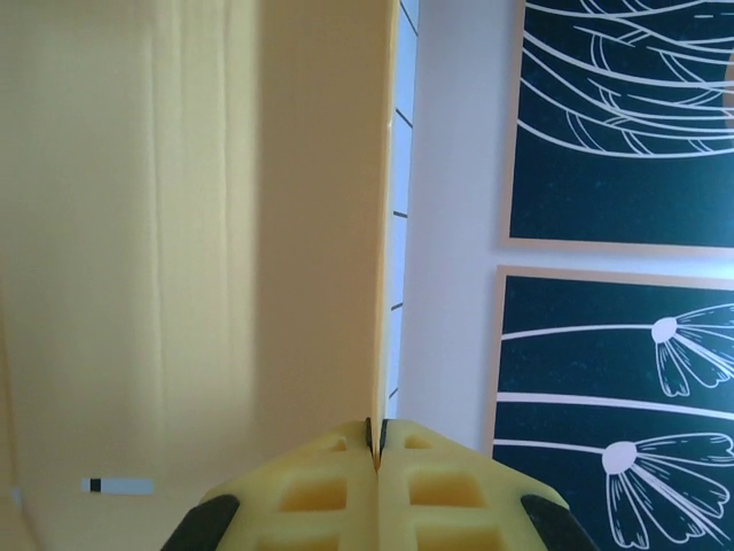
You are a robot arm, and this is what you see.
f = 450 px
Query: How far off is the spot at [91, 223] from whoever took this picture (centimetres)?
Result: 12.2cm
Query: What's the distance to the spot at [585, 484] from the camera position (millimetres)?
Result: 511mm
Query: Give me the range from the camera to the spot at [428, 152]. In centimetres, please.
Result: 53.7cm
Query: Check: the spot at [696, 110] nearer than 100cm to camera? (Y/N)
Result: Y
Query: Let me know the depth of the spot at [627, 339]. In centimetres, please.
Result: 48.8cm
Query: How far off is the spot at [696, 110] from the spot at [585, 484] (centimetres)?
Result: 41.8cm
